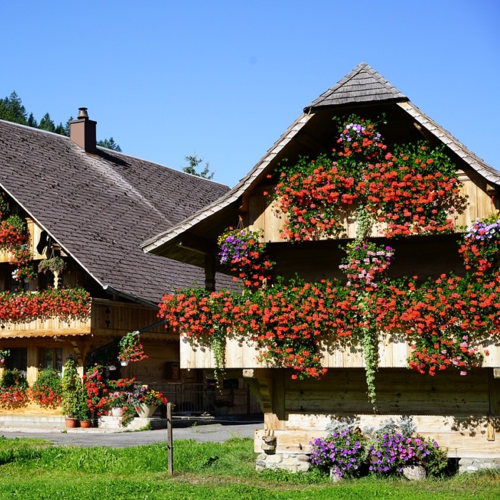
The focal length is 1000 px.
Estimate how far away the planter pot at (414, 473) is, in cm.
1682.8
